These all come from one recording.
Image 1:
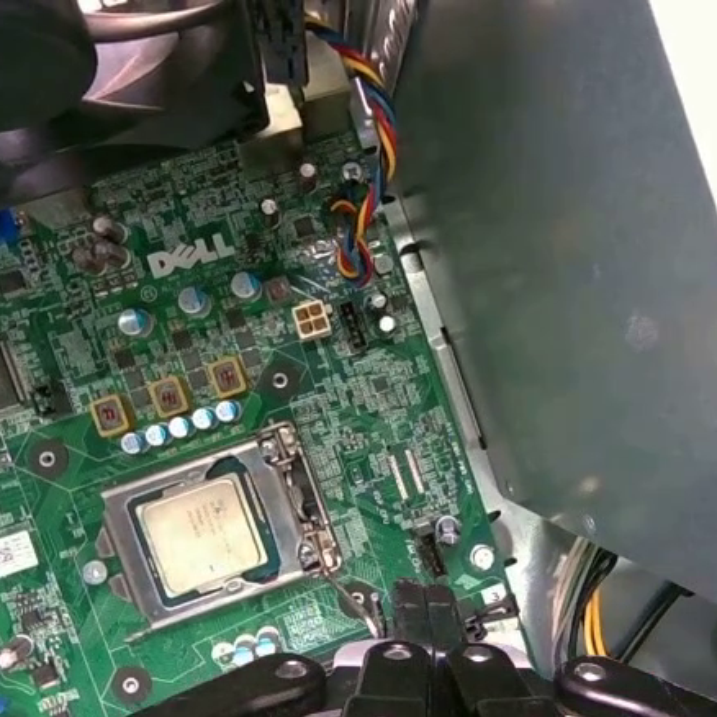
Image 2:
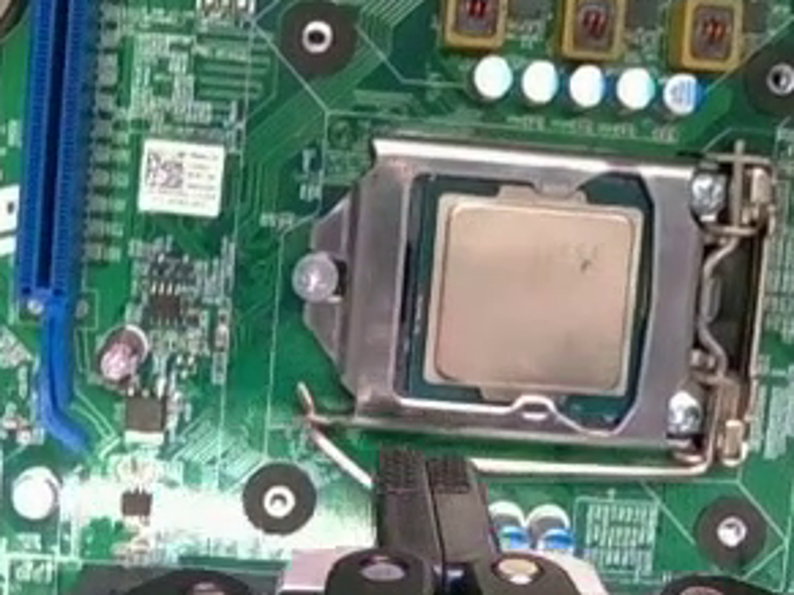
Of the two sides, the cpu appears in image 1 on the left.
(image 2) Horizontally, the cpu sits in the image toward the right.
